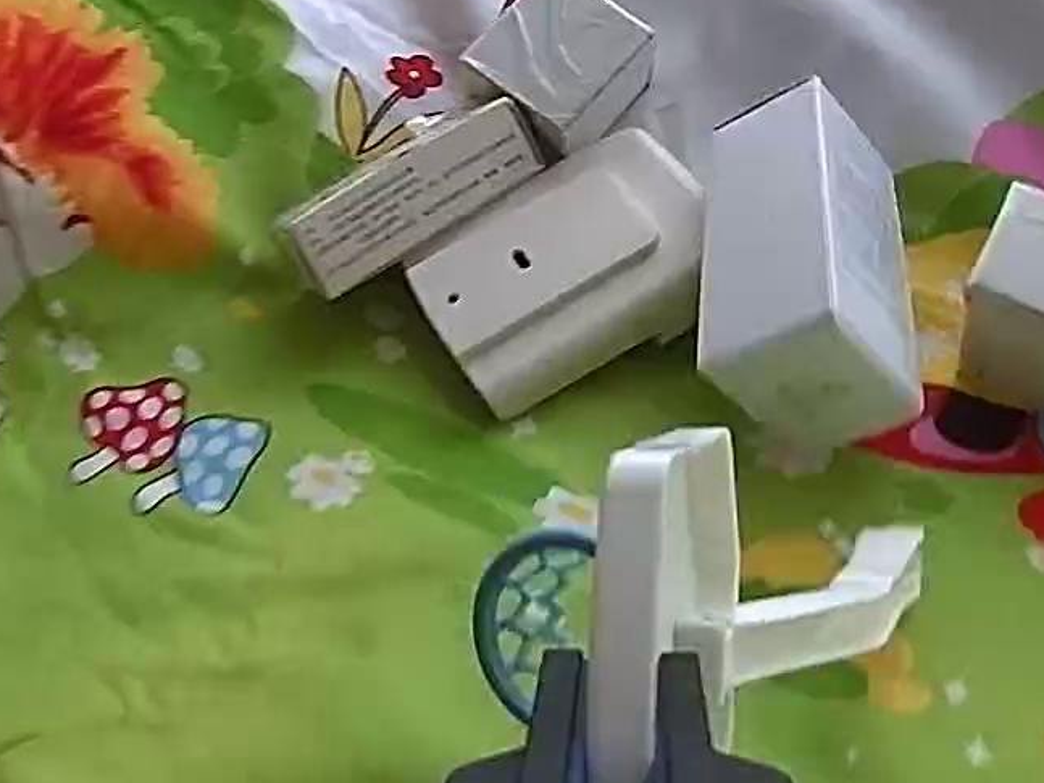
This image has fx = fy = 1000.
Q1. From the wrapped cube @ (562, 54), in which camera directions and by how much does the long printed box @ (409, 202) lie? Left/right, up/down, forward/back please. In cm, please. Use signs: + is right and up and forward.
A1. [-4.1, -4.6, -1.0]

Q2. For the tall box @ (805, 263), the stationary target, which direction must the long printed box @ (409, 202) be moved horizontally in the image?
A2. right

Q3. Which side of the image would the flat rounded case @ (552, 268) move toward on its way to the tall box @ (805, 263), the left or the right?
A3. right

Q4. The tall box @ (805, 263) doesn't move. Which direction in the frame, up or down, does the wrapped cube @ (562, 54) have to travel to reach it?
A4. down

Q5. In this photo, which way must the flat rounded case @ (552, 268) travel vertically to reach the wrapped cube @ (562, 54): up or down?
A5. up

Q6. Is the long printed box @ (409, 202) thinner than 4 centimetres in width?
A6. yes

